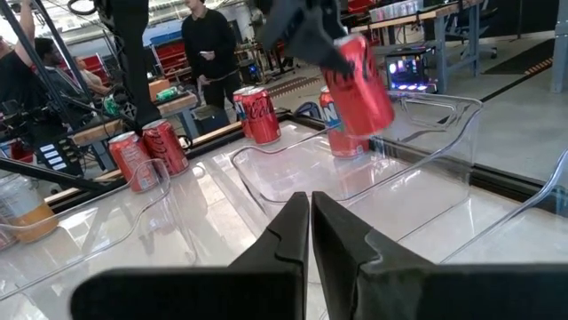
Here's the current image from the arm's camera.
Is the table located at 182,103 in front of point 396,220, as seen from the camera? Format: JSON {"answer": false}
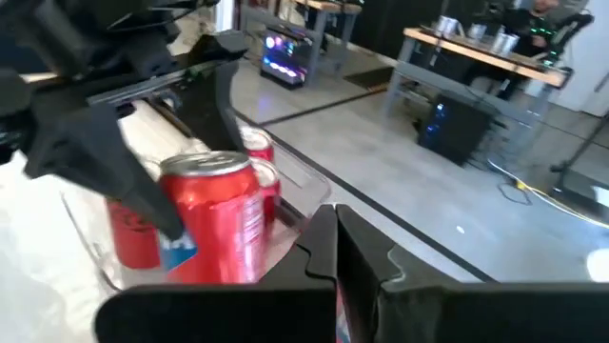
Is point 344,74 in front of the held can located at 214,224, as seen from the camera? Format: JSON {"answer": false}
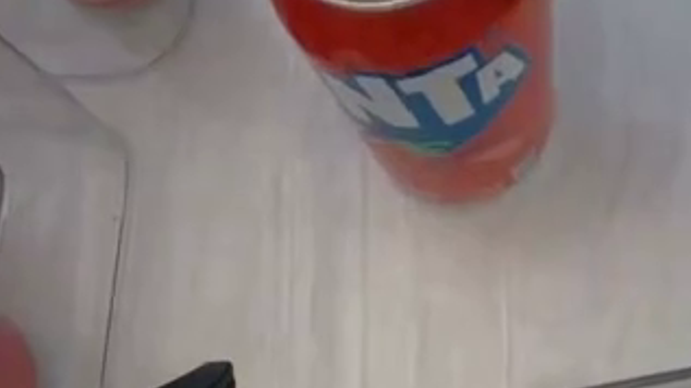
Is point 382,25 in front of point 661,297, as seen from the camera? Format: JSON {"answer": true}
